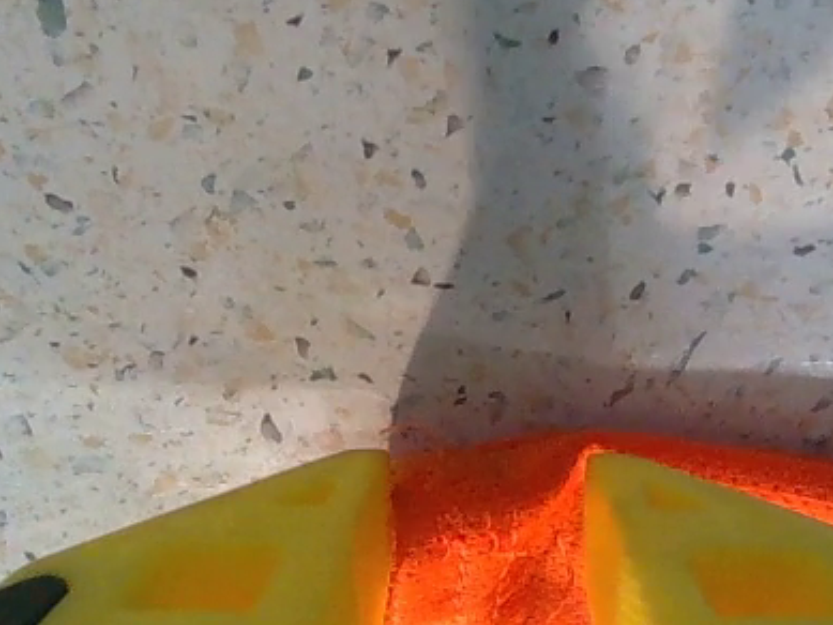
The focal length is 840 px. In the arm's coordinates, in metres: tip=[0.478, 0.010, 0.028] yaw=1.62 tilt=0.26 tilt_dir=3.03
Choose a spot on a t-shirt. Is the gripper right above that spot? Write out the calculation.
T-shirt: at (487, 566)
Spot straight below the gripper: (482, 441)
Gap right in the picture: about 0.000 m
Gap up in the picture: about -0.015 m
Picture right, in the arm's axes = (cos(yaw), sin(yaw)) = (cos(1.62), sin(1.62)) = (-0.049, 0.999)
Picture up, in the arm's axes = (-sin(yaw), cos(yaw)) = (-0.999, -0.049)
Move = gap right * picture right + gap up * picture up = 0.000 * (-0.049, 0.999) + (-0.015) * (-0.999, -0.049) = (0.015, 0.001) m
New position = tip + move = (0.478, 0.010) + (0.015, 0.001) = (0.493, 0.011) m
Distance to move = sqrt(0.015^2 + 0.001^2) = 0.015 m
Lined up (within 0.02 m)? 0.015 < 0.02, so yes
